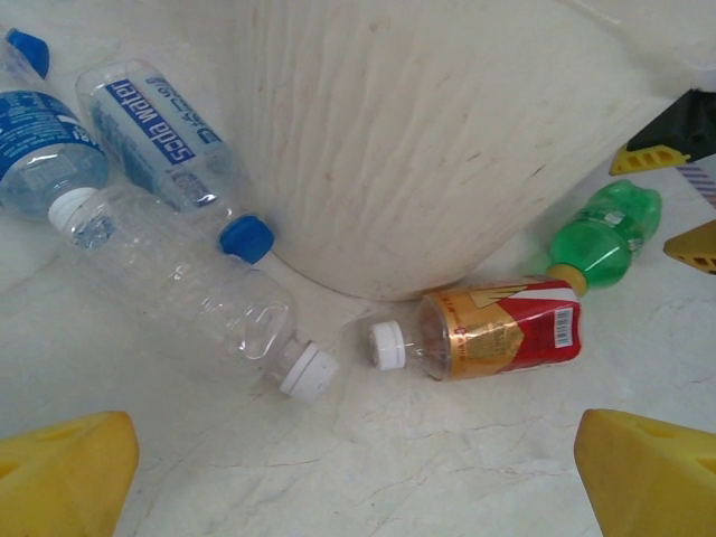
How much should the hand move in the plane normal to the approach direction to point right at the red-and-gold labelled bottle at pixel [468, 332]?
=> Right by 0.069 metres; down by 0.077 metres.
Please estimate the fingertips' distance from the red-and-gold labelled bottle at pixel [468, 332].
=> 0.184 metres.
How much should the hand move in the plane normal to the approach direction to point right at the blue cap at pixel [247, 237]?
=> Left by 0.064 metres; down by 0.028 metres.
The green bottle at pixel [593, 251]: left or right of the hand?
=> Right.
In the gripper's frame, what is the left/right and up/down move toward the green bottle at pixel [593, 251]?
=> Right by 0.187 metres; down by 0.063 metres.
